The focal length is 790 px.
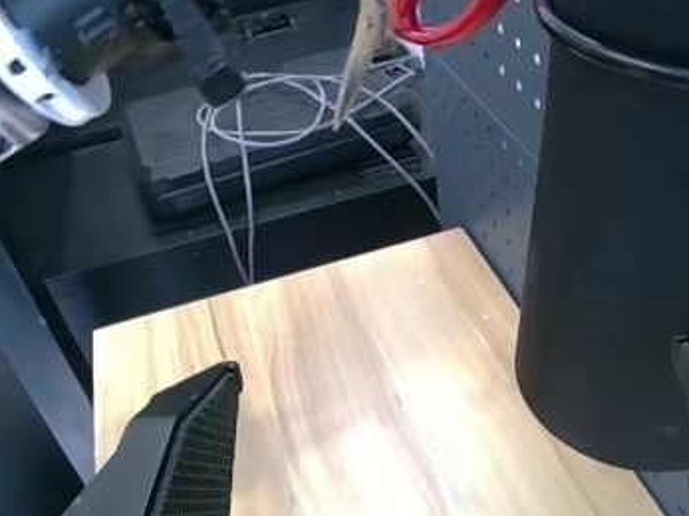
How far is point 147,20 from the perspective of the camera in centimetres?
25.0

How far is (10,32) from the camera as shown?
23.3cm

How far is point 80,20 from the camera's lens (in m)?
0.24

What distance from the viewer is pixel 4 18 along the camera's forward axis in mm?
235

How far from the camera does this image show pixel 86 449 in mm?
770

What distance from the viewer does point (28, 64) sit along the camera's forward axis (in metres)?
0.24

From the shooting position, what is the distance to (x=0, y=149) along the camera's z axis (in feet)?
0.87

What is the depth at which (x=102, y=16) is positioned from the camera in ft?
0.79
